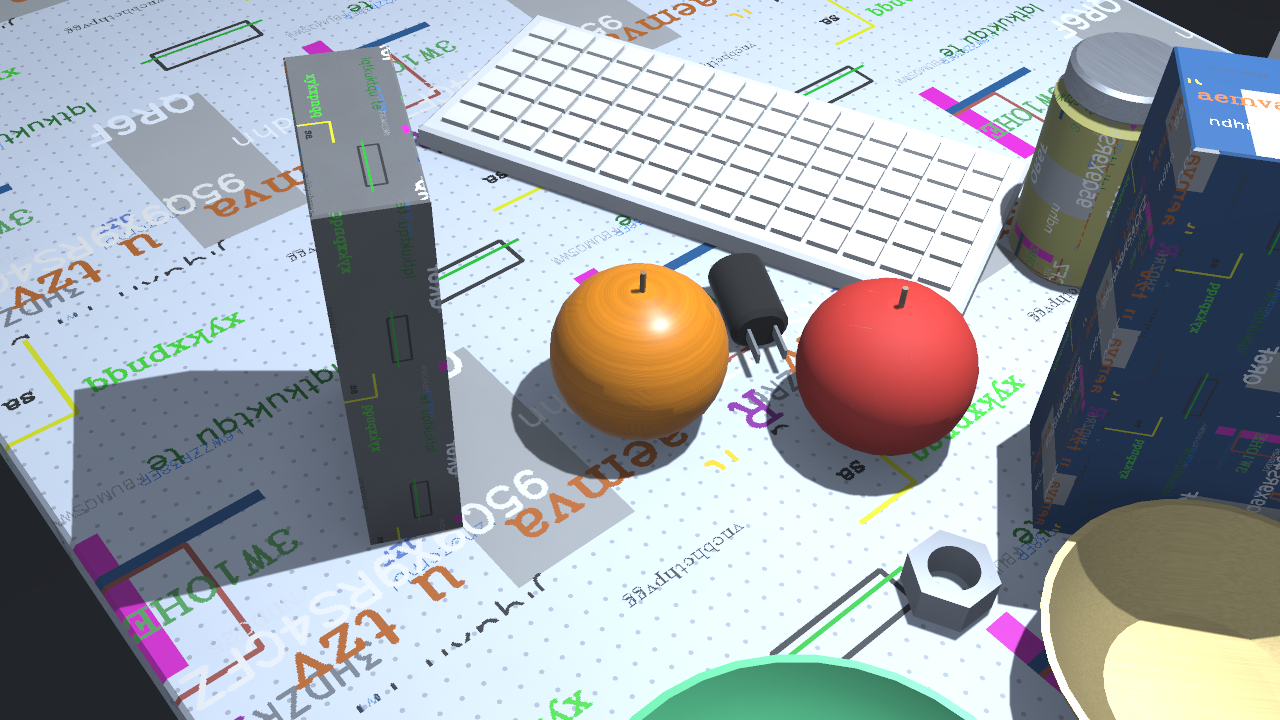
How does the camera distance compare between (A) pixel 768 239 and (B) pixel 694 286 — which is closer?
(B) pixel 694 286

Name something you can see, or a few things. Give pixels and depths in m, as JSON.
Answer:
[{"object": "box", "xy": [379, 286], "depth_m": 0.427}, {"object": "jar", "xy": [1085, 152], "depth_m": 0.588}]

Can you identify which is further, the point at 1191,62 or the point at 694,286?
the point at 694,286

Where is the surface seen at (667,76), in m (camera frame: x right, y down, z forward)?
(0.015, -0.159, 0.733)

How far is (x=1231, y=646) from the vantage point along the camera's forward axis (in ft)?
1.64

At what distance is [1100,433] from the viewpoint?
0.49 metres

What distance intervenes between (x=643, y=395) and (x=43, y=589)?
101.7 cm

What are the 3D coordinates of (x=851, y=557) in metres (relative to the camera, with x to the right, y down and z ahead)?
(0.086, 0.080, 0.528)

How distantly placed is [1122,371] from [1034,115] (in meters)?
0.32

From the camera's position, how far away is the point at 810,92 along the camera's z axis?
75.6 cm

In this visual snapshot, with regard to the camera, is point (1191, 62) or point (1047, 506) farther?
point (1047, 506)

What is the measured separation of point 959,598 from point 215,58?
52.4cm

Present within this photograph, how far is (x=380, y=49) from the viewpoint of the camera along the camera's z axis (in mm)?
466

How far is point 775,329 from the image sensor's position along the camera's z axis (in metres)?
0.60

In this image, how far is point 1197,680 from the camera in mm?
490

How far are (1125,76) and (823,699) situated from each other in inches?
12.27

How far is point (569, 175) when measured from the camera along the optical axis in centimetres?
67.2

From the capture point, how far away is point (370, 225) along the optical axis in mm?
409
